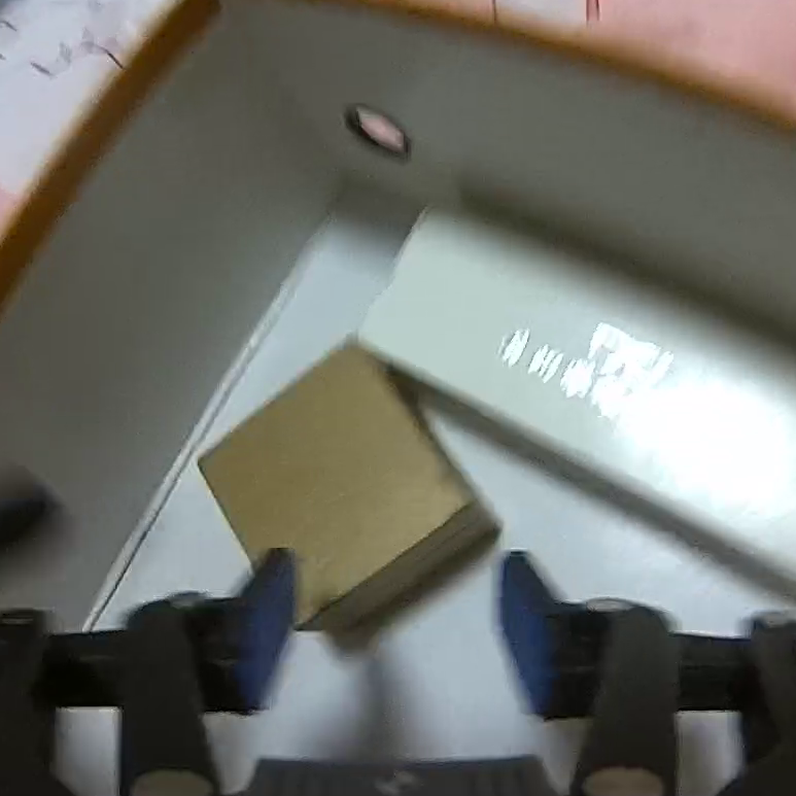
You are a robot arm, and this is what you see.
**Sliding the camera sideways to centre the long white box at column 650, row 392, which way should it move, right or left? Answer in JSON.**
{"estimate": "right"}

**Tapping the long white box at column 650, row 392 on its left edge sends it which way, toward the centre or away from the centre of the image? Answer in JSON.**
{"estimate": "away from the centre"}

